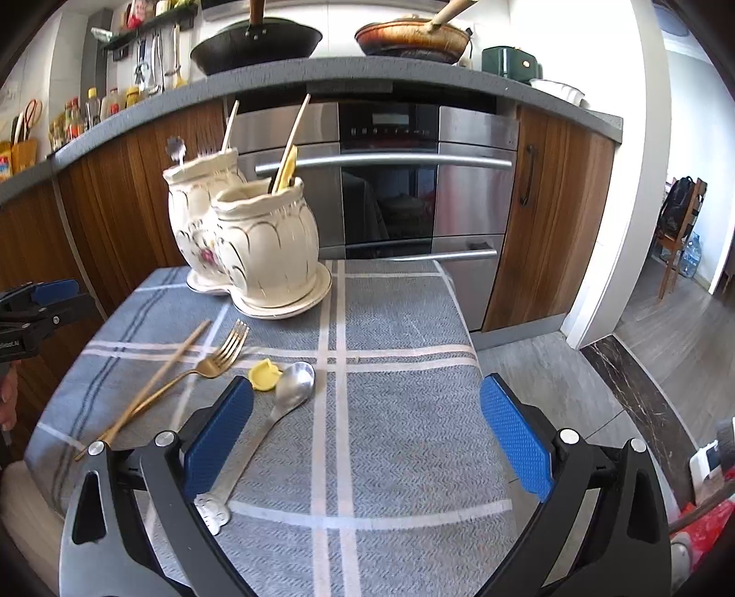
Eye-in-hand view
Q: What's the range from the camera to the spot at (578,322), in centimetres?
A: around 82.5 centimetres
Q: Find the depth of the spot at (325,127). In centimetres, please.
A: around 42.7 centimetres
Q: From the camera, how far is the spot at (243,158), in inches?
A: around 16.8 inches
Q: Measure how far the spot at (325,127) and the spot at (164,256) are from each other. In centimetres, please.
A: around 42.1 centimetres
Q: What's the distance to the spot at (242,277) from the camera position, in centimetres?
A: around 21.2 centimetres
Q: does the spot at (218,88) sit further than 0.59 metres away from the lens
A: no
